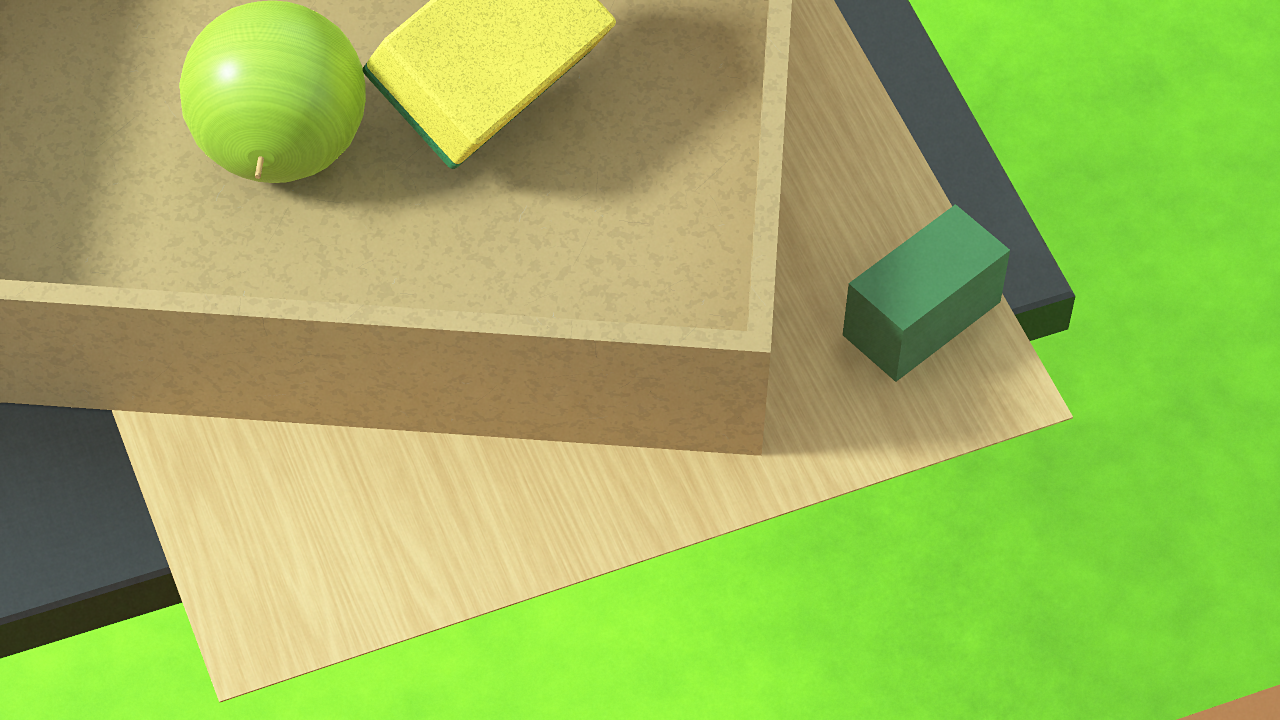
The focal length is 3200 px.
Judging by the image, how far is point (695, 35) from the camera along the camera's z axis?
1.466m

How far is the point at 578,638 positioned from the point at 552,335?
1.108 m

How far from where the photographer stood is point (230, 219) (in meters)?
1.401

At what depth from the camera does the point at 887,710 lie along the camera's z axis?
2.335m

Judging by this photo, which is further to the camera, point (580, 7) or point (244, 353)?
point (580, 7)

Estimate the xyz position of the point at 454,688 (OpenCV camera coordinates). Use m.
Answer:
(-0.136, 0.241, 2.340)

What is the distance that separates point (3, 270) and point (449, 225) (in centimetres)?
19.4

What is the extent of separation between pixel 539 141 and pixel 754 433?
0.621 feet

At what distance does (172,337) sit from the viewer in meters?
1.298

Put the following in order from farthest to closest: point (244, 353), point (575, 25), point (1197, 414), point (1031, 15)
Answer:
1. point (1031, 15)
2. point (1197, 414)
3. point (575, 25)
4. point (244, 353)

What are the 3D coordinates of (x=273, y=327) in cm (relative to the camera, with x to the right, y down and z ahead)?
(-14.8, -1.3, 128.7)

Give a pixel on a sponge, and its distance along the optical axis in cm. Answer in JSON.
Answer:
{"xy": [480, 64], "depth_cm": 137.2}

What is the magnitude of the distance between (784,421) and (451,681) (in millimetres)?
1036

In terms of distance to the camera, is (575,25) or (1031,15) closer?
(575,25)

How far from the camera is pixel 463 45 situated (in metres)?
1.372

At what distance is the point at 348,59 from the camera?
1.374 m

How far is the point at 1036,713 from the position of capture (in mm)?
2336

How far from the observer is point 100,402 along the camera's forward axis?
1341 mm
